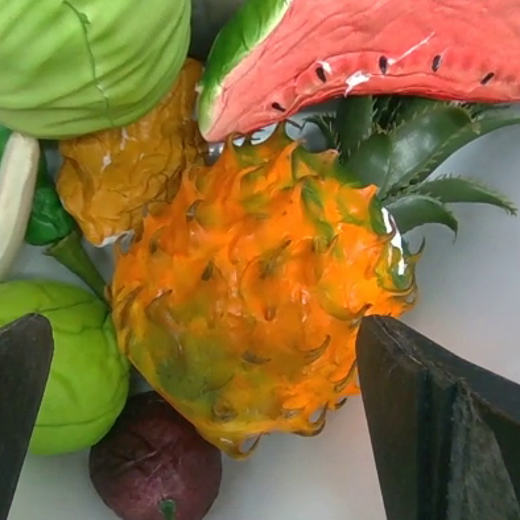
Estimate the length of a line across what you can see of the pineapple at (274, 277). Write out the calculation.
Physical size ≈ 13.9 cm
Edge pixels: (168, 401), (428, 100)
Apparent size = √((428 − 168)² + (401 − 100)²) = 398 px
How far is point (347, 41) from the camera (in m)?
0.189
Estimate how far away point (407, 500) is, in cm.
11.0
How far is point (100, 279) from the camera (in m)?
0.246
